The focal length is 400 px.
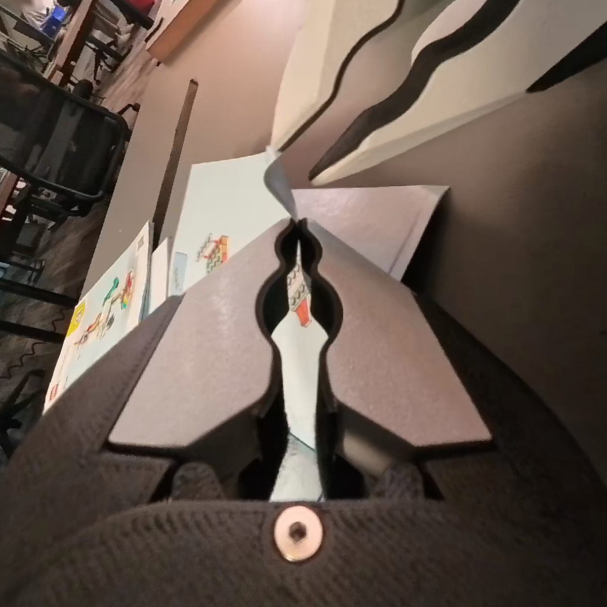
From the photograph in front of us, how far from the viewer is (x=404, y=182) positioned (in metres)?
0.178

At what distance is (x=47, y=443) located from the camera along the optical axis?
0.067m

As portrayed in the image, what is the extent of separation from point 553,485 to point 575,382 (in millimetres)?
67

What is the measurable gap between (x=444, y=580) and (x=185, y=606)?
3.0cm

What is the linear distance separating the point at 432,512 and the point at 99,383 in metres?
0.060

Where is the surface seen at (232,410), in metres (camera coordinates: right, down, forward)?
(-0.012, 0.018, 0.071)

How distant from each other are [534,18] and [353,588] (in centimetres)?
11.7

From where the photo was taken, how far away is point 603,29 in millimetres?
89

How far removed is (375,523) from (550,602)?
0.066ft

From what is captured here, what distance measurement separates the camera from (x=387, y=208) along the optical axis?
17.4 cm

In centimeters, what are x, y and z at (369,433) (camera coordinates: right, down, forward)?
(1.1, 2.1, 7.1)

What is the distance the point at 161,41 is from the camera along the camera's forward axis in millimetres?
522

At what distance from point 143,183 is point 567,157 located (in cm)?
41.4

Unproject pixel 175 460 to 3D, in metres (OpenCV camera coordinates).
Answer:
(-0.020, 0.024, 0.066)

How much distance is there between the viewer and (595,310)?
0.117m

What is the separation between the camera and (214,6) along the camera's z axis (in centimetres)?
46.6

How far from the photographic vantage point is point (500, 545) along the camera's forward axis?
0.174ft

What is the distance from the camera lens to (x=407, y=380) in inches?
3.05
